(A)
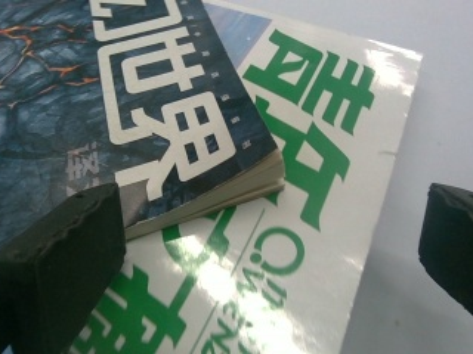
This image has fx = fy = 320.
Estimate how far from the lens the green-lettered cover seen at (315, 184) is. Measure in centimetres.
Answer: 10.8 cm
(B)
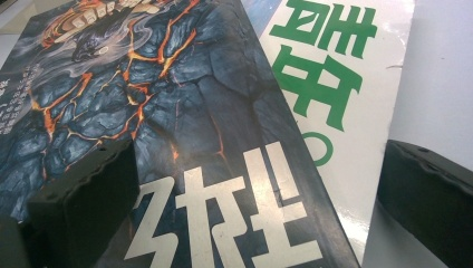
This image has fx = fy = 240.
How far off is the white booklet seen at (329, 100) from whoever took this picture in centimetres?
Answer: 10.5 cm
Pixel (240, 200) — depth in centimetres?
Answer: 8.3 cm
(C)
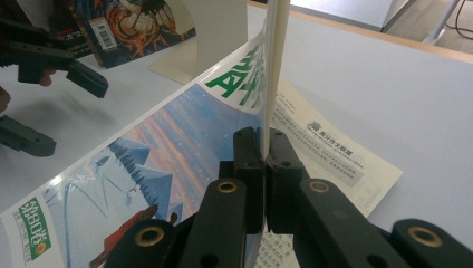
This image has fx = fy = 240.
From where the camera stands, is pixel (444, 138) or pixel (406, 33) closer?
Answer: pixel (444, 138)
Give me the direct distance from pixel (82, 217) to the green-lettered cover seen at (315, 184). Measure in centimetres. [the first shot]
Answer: 7.2 cm
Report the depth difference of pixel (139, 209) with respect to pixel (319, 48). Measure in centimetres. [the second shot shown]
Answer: -3.3 cm
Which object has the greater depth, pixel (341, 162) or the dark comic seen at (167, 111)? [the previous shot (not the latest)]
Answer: the dark comic seen at (167, 111)
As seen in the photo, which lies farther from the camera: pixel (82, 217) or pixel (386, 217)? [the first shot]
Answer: pixel (386, 217)
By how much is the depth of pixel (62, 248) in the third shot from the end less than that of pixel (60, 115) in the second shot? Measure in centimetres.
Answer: 7.1 cm
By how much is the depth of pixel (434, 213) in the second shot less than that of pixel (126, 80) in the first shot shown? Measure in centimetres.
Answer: 5.1 cm
